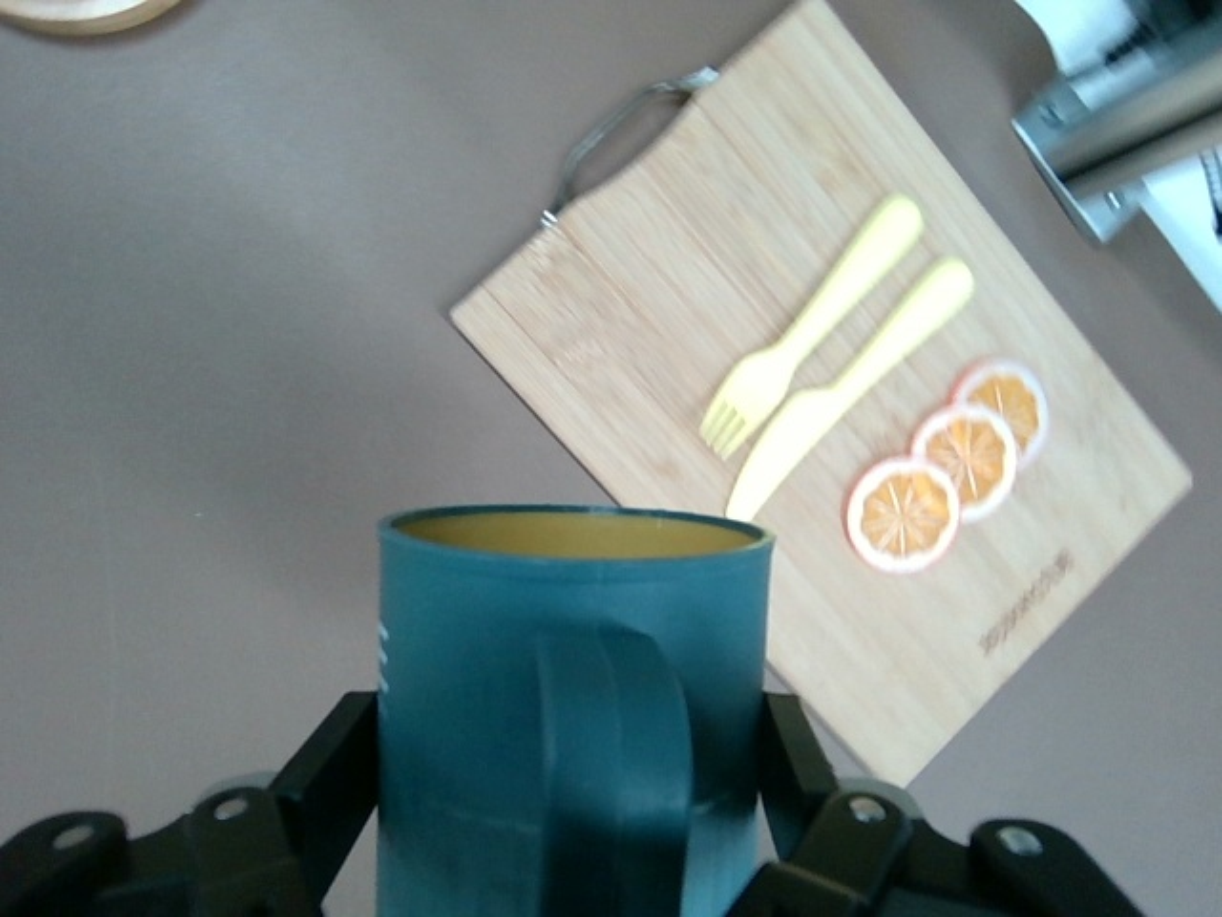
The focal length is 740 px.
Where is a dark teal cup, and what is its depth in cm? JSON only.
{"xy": [569, 696], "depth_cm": 10.2}
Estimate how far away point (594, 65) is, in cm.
35.6
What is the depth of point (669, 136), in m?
0.35
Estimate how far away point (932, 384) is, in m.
0.37
